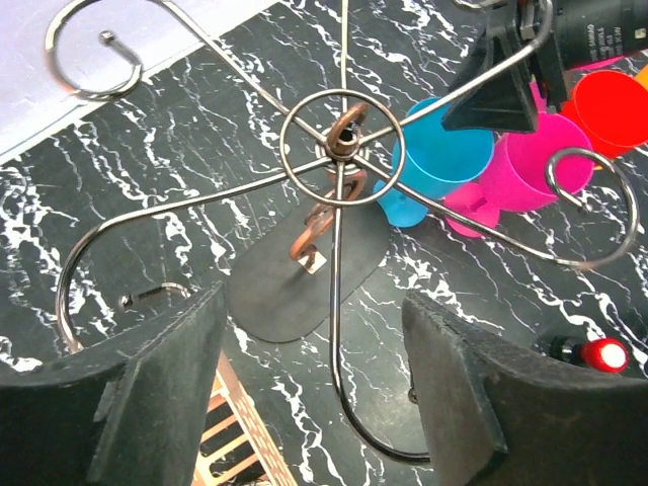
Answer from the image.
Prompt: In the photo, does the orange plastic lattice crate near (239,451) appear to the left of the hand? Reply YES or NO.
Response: YES

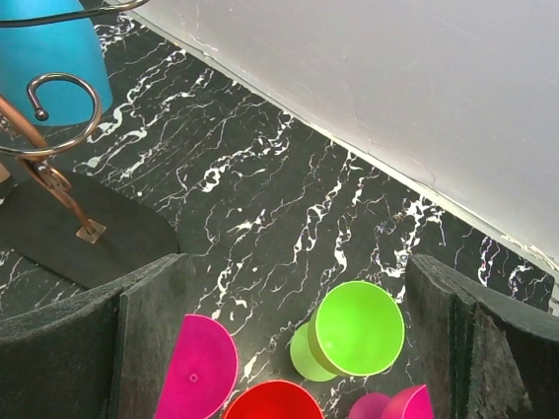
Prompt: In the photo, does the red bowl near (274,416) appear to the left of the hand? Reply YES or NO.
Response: YES

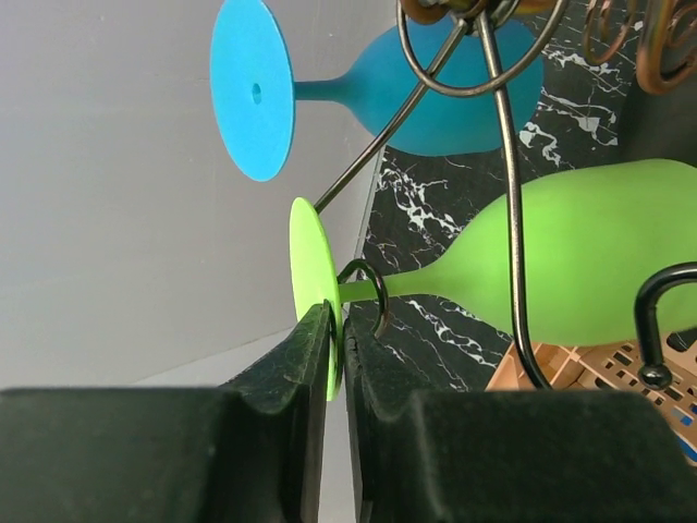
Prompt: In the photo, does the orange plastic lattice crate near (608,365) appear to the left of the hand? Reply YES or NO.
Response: NO

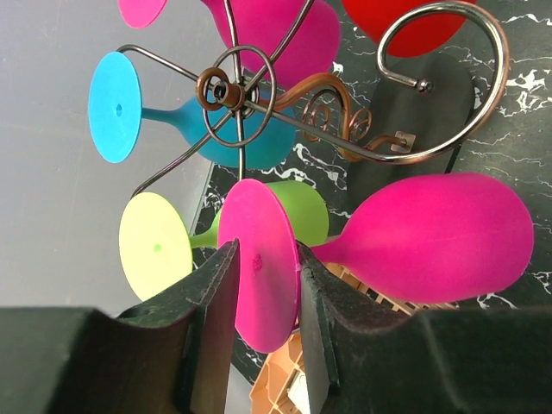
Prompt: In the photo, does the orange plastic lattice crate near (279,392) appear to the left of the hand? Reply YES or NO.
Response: NO

